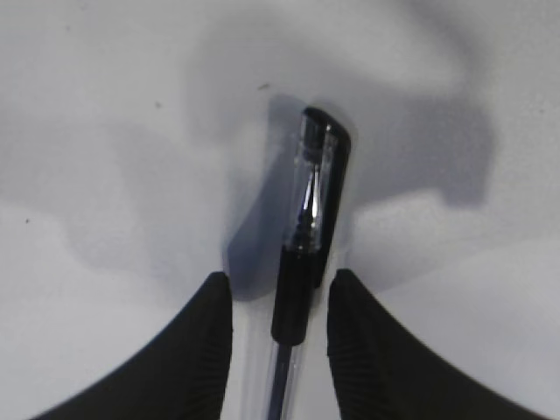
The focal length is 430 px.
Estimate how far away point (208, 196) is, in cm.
11.6
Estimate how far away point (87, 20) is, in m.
0.099
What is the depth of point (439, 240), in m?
0.120
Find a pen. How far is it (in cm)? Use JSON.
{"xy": [324, 143], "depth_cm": 10.1}
